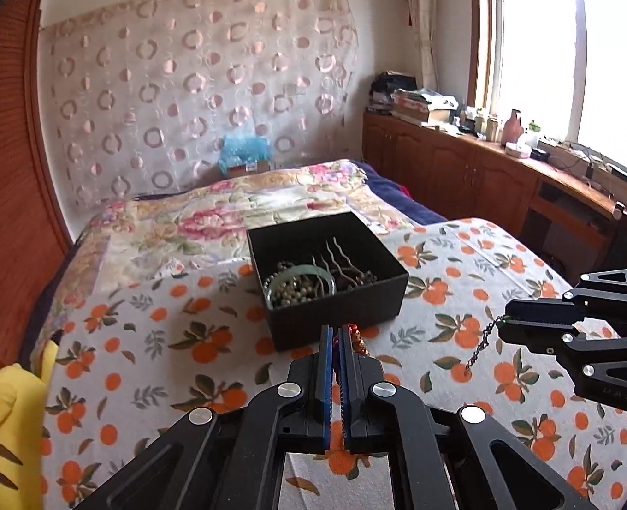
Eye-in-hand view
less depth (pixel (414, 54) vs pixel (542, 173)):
pixel (542, 173)
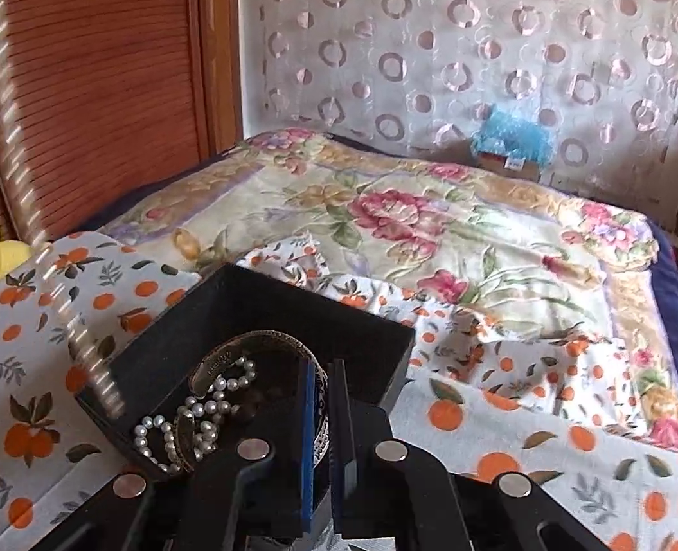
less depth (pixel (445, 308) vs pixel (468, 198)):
pixel (445, 308)
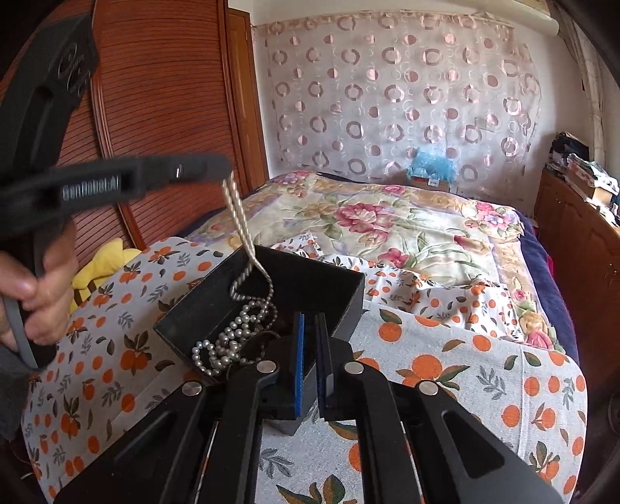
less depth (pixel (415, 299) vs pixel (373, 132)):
pixel (415, 299)
